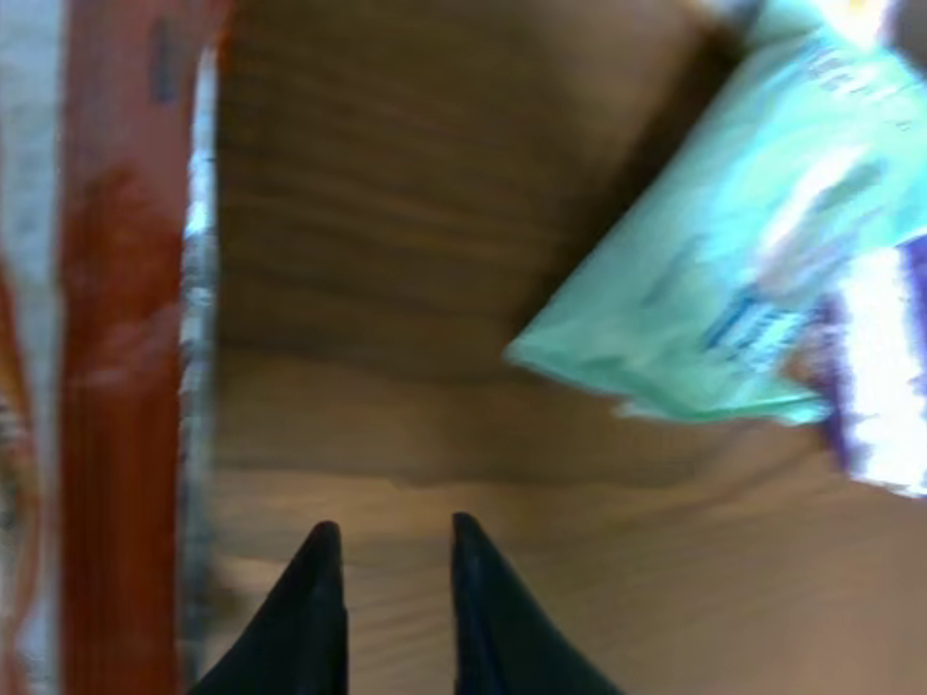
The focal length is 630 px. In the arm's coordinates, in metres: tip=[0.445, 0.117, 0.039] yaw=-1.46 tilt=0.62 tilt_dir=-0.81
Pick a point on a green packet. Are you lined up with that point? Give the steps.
Green packet: pixel (825, 165)
Spot straight below the gripper: (271, 489)
Gap right in the image ≈ 0.131 m
Gap up in the image ≈ 0.077 m
Image right, in the arm's axes = (cos(yaw), sin(yaw)) = (cos(-1.46), sin(-1.46)) = (0.111, -0.994)
Image up, in the arm's axes = (-sin(yaw), cos(yaw)) = (0.994, 0.111)
Move = gap right · image right + gap up · image up = 0.131 · (0.111, -0.994) + 0.077 · (0.994, 0.111) = (0.091, -0.122) m
Target = tip + move = (0.445, 0.117) + (0.091, -0.122) = (0.536, -0.005) m
Length of the move = √(0.091² + (-0.122)²) = 0.152 m
Lined up (within 0.02 m)? 0.152 ≥ 0.02, so no
